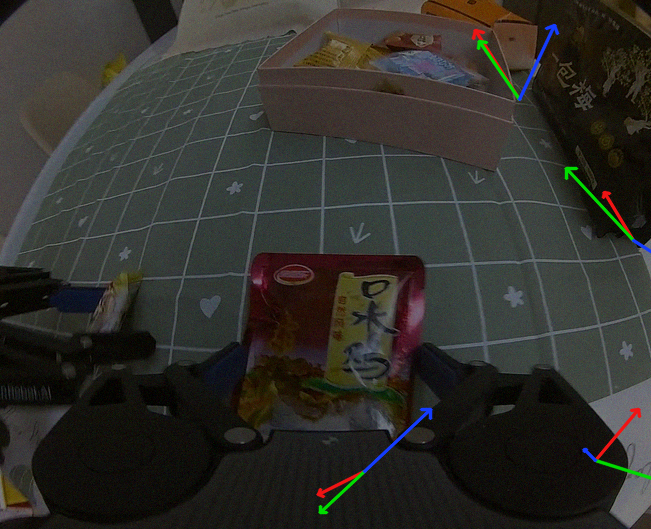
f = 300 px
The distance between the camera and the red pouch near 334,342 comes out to 12.8 cm.
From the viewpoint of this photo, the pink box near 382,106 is 19.5 cm away.
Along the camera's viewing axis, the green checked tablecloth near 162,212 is 22.6 cm out.
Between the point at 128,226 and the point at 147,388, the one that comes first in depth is the point at 147,388.
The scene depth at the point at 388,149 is 22.6 cm.
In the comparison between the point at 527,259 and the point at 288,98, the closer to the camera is the point at 527,259.
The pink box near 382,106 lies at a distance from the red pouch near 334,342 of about 17.0 cm.
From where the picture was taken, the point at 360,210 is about 20.1 cm away.
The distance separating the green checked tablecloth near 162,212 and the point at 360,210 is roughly 16.6 cm.
